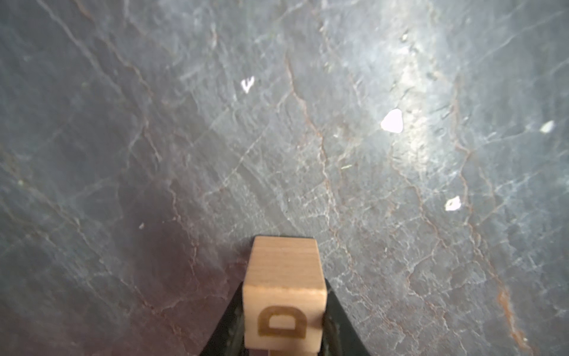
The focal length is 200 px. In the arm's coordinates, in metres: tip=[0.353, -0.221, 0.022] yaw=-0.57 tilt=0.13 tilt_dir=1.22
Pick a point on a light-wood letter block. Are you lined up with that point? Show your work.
Light-wood letter block: at (285, 293)
Spot straight below the gripper: (282, 289)
Offset right in the picture: about 0.002 m
Offset up in the picture: about 0.021 m
Picture right, in the arm's axes = (cos(yaw), sin(yaw)) = (cos(-0.57), sin(-0.57)) = (0.842, -0.540)
Picture up, in the arm's axes = (-sin(yaw), cos(yaw)) = (0.540, 0.842)
Move = offset right * picture right + offset up * picture up = 0.002 * (0.842, -0.540) + 0.021 * (0.540, 0.842) = (0.013, 0.017) m
New position = tip + move = (0.353, -0.221) + (0.013, 0.017) = (0.366, -0.204) m
Length of the move = sqrt(0.013^2 + 0.017^2) = 0.021 m
Lined up (within 0.02 m)? 0.021 >= 0.02, so no
